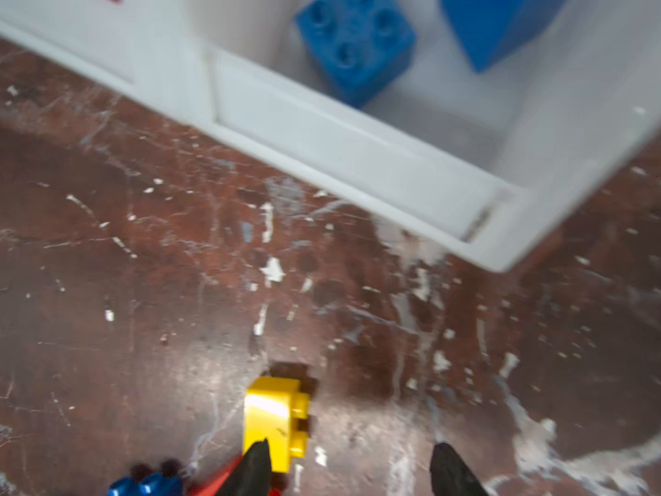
Consider two statements: the small yellow brick at pixel 272,416 is to the right of the marble, and the small yellow brick at pixel 272,416 is to the left of the marble. Which statement fails, the second claim or the first claim?
=> the second claim
Does hugging the right side of the frame give more or less clearance from the marble than hugging the left side?
=> more
With scissors working down from the picture's top, which of the marble or the small yellow brick at pixel 272,416 do they reach first?
=> the marble
If paint floods the photo upward from the bottom, does the marble stay clear of it longer than the small yellow brick at pixel 272,416?
=> yes
